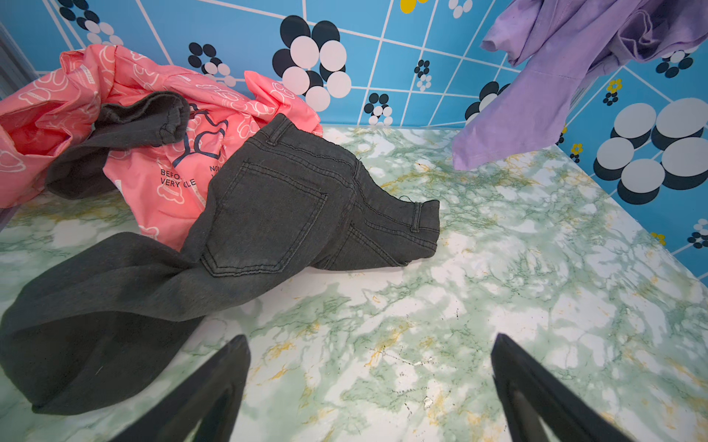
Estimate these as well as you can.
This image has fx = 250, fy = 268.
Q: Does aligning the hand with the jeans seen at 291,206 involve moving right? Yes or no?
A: no
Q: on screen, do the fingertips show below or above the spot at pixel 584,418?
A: above
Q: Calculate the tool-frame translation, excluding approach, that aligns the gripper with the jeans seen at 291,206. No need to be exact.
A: 0.09 m to the left, then 0.05 m down
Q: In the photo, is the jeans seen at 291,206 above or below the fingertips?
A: above
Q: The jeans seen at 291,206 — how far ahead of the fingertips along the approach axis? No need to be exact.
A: ~0.22 m
